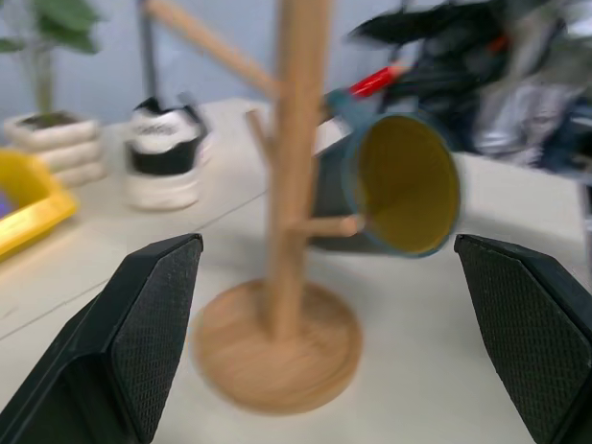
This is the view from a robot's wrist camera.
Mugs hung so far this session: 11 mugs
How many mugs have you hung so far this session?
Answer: I have hung 11 mugs so far this session.
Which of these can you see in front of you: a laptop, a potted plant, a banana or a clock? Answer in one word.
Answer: Plant
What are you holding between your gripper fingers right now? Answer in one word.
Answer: Nothing
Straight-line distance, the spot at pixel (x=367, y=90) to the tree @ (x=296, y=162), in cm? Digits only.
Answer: 5.8
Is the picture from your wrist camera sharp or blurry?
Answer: The picture is blurry.
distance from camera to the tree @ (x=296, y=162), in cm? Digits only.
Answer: 20.7
